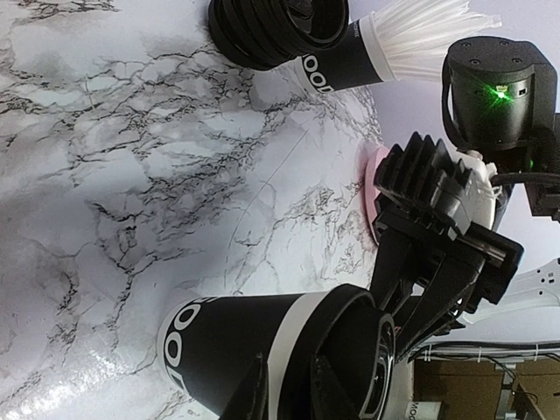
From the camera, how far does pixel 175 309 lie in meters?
0.162

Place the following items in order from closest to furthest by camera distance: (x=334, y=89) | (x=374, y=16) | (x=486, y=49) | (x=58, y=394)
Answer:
(x=58, y=394), (x=486, y=49), (x=374, y=16), (x=334, y=89)

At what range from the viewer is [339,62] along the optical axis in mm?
298

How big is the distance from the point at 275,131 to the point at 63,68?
0.597 ft

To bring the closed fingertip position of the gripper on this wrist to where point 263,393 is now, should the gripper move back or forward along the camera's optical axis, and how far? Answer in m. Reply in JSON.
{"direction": "back", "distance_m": 0.018}

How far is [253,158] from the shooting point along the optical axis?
232mm

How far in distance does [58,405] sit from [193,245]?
0.416 ft

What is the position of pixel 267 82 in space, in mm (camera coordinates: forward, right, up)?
(253, -17, 123)

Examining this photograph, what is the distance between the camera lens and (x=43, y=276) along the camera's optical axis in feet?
0.341

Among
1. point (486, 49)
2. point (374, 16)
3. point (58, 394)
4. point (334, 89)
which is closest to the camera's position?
point (58, 394)

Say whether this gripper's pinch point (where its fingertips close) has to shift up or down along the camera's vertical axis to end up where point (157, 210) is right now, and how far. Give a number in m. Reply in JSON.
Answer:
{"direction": "up", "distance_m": 0.056}

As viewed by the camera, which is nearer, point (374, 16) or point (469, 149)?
point (469, 149)

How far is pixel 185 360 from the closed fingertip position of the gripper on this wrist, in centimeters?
6.6

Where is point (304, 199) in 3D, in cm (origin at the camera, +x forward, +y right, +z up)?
(29.1, 1.9, 1.6)

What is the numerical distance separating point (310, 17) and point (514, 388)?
0.938 metres

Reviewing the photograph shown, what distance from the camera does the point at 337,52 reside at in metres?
0.293

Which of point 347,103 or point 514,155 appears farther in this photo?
point 347,103

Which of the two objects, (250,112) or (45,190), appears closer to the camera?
(45,190)

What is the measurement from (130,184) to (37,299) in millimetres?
79

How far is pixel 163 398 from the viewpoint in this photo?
0.147 meters

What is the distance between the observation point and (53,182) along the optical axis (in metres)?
0.111

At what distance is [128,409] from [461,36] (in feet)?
1.455

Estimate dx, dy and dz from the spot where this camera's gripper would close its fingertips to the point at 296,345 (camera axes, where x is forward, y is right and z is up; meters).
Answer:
(0.005, 0.003, 0.008)

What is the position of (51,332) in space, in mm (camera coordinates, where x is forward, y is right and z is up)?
(103, -112, -56)

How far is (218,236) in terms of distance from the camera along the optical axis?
0.650 feet

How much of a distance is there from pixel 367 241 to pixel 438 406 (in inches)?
24.75

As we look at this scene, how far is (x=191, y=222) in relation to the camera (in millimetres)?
180
